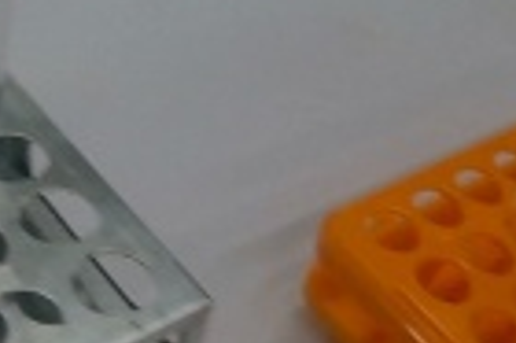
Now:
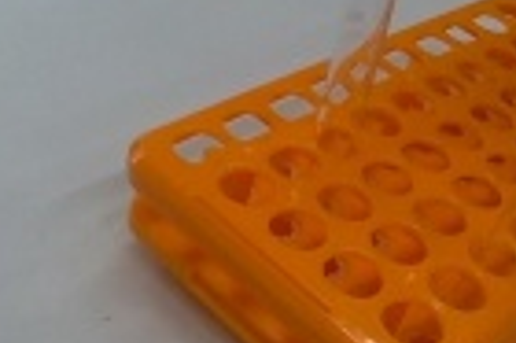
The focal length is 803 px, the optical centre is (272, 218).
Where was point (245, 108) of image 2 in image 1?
[431, 185]
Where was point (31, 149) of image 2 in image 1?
[193, 196]
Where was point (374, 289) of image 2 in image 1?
out of view
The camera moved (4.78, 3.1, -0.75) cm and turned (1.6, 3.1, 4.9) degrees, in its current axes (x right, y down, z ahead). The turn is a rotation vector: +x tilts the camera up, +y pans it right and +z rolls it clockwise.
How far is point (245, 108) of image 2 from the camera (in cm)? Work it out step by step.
Match in image 1: (431, 185)
Lens distortion: small
Corrected for the turn = (431, 185) rotated by (-1.6, -3.1, -4.9) degrees = (384, 196)
Parallax in x = 384 − 245 = 139 px
Pixels from centre = 384 − 272 = 112 px
Depth = (focal length × move right − pixels from centre × move ahead) / parallax = (803 × 4.78 − 112 × (-0.75)) / 139 = (3838.34 − (-84)) / 139 = 3922.34 / 139 = 28.2 cm
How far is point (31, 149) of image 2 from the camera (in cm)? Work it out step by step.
Match in image 1: (193, 196)
Lens distortion: small
Corrected for the turn = (193, 196) rotated by (-1.6, -3.1, -4.9) degrees = (148, 227)
Parallax in x = 148 − 31 = 117 px
Pixels from centre = 148 − 272 = -124 px
Depth = (focal length × move right − pixels from centre × move ahead) / parallax = (803 × 4.78 − (-124) × (-0.75)) / 117 = (3838.34 − 93) / 117 = 3745.34 / 117 = 32.0 cm
